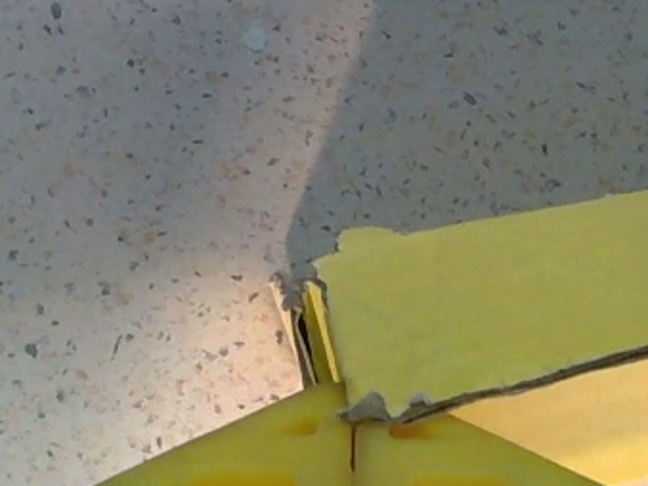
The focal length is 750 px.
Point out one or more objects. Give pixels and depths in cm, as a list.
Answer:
- box (631, 295): 9.1 cm

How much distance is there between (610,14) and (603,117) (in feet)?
0.12

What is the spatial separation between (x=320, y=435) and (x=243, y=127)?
0.545ft

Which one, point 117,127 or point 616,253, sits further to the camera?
point 117,127

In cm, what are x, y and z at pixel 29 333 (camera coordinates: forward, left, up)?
(22.6, 8.7, -2.6)

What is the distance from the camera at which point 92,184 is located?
230 mm

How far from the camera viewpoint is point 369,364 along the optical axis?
8.6 cm

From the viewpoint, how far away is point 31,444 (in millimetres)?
225

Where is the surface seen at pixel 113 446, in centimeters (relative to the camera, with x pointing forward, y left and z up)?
(22.6, 6.1, -5.9)

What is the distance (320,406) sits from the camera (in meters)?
0.09

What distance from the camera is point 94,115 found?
0.23m

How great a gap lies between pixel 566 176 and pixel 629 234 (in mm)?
148

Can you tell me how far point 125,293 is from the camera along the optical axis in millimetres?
229

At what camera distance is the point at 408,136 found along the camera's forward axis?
0.24 metres

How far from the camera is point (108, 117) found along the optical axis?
0.23 m

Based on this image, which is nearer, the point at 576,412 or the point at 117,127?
the point at 576,412
